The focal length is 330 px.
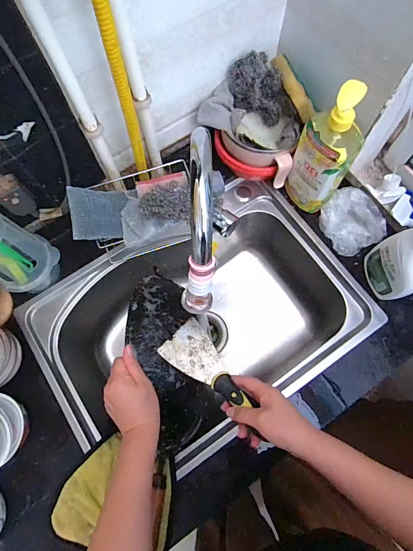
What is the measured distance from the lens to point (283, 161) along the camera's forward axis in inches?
24.52

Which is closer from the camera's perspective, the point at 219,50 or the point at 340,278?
the point at 219,50

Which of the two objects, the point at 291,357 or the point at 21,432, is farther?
the point at 291,357

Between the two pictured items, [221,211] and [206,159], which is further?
[221,211]

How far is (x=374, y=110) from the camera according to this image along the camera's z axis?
1.770 feet

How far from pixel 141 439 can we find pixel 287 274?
1.725 feet

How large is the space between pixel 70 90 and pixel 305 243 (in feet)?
1.590

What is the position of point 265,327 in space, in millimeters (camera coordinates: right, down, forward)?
(145, 128, 817)

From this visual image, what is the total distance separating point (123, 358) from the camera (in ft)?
1.558

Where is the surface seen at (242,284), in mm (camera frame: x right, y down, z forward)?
(92, 24, 854)

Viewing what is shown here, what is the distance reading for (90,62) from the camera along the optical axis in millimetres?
461

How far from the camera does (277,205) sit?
2.301 ft

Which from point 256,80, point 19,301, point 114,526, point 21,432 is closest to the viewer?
point 114,526

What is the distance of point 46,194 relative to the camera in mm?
591

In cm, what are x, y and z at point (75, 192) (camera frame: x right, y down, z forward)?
(-20.0, -12.6, 51.0)

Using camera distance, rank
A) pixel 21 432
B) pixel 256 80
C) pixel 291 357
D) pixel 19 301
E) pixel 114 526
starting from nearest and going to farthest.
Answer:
pixel 114 526
pixel 21 432
pixel 256 80
pixel 19 301
pixel 291 357

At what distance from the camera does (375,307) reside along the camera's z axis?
2.059 feet

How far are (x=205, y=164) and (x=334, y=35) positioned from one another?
0.381 meters

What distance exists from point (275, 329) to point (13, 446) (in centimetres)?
56.4

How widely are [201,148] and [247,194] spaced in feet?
1.247

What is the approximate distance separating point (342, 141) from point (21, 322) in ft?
2.137

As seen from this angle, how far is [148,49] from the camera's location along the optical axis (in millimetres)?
490

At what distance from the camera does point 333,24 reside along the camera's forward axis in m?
0.521
